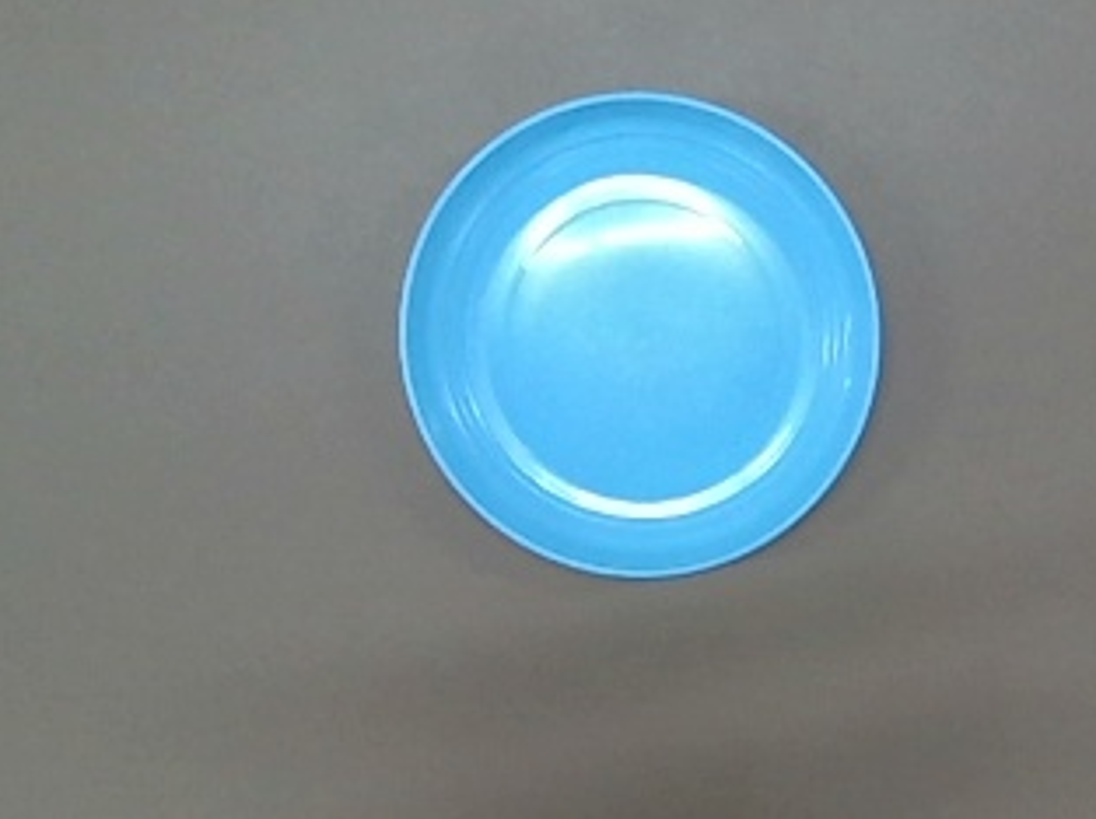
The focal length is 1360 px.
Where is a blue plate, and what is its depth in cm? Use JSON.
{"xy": [646, 341], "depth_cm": 57.9}
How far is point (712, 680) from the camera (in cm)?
61.2
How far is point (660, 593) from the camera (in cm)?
60.4
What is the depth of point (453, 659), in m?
0.606
